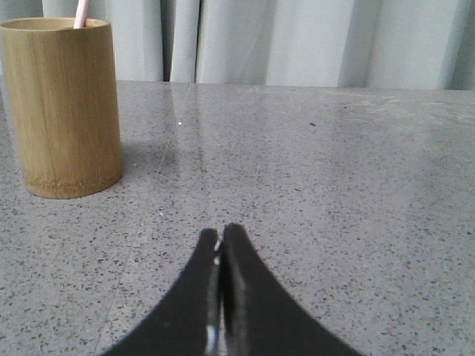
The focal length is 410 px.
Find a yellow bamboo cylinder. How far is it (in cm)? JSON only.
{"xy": [59, 66], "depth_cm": 28.1}
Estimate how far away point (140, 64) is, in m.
0.67
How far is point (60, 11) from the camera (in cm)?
64.3
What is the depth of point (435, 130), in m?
0.50
